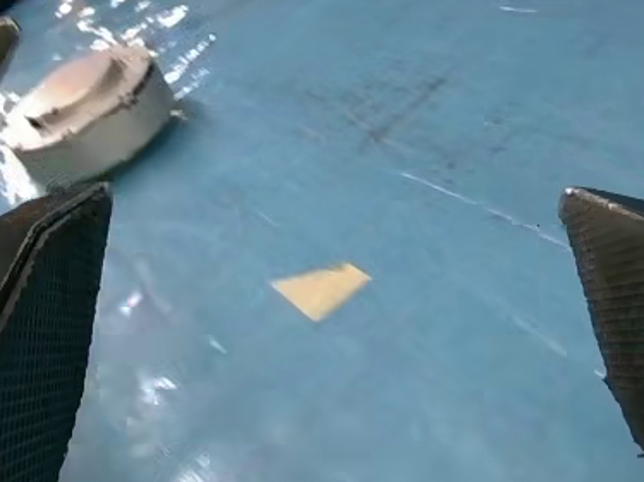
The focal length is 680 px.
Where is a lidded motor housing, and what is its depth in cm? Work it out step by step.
Pixel: (88, 114)
Opposite edges: (14, 155), (161, 77)
Size in the image = √((161 - 14)² + (155 - 77)²) = 166 px
Real size ≈ 8.8 cm
Distance from the camera = focal length · real size / size in the image = 680 · 8.8 / 166 = 36.0 cm
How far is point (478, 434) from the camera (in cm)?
16.7
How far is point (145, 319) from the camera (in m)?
0.253
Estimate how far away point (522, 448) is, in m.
0.160
